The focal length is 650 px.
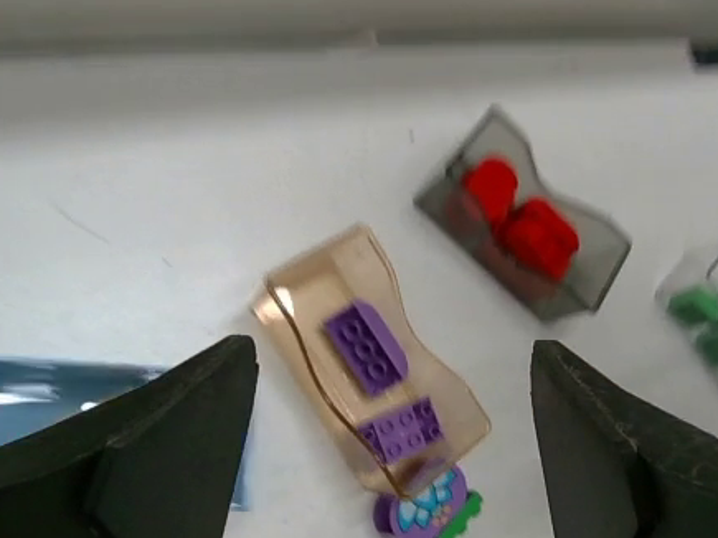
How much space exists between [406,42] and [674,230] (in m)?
0.324

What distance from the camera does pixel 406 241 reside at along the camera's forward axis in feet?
1.684

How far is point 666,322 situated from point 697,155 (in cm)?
20.8

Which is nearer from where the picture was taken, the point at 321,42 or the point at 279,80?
the point at 279,80

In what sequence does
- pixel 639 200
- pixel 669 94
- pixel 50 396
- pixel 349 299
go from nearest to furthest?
pixel 50 396
pixel 349 299
pixel 639 200
pixel 669 94

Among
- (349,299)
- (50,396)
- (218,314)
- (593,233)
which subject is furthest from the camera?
(593,233)

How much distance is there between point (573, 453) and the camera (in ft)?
0.346

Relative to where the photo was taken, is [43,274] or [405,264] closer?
[43,274]

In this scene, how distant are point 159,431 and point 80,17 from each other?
44.3 centimetres

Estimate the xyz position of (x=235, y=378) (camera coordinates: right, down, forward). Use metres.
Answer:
(-0.026, 0.023, 0.139)

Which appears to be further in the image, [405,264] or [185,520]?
[405,264]

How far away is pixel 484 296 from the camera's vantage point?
52.6 centimetres

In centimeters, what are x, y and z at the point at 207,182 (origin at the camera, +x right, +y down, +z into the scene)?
(-10.6, -6.1, 46.8)

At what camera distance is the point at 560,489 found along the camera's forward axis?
116 mm

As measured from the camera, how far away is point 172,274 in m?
0.441

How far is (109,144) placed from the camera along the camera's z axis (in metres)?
0.451

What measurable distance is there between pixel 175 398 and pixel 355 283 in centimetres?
38.0

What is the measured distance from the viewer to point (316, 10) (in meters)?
0.523

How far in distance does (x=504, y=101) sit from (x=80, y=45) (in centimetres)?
35.1

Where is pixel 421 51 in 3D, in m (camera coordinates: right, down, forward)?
(0.056, -0.192, 0.573)

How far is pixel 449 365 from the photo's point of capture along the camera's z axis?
1.633 ft

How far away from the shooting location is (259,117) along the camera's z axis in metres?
0.497

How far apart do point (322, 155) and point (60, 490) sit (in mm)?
448
